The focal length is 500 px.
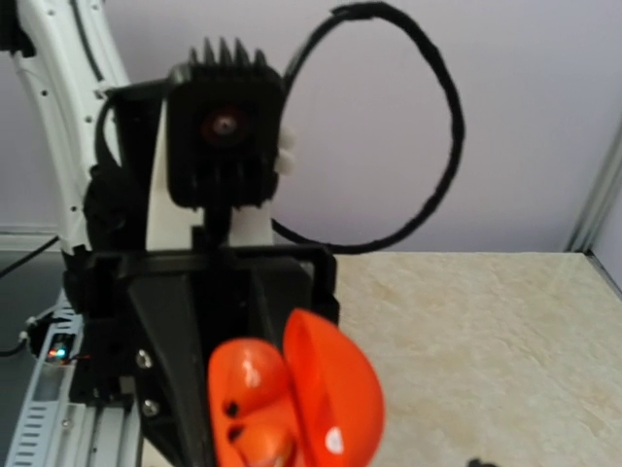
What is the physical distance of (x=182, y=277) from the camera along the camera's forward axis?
16.5 cm

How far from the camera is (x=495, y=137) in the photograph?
28.64 inches

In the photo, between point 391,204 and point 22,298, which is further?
point 391,204

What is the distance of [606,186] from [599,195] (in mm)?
23

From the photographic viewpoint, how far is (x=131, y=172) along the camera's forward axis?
0.761 ft

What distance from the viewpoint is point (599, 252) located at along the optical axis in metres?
0.840

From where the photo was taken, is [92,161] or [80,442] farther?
[80,442]

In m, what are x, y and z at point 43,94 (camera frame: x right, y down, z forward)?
(-0.229, -0.121, 0.393)

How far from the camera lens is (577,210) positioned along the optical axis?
0.838 meters

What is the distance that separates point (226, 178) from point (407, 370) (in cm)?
47.8

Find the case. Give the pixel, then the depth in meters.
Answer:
(330,388), 0.106 meters

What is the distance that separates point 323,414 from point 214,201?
0.269ft

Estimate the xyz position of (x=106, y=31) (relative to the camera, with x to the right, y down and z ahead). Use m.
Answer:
(-0.148, -0.149, 0.337)

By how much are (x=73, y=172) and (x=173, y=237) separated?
0.280m

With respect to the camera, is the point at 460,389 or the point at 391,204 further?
the point at 391,204

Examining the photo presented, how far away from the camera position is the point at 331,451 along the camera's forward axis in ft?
0.334

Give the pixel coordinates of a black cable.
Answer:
[457,128]

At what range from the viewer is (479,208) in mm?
805

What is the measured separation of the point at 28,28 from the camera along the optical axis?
335mm
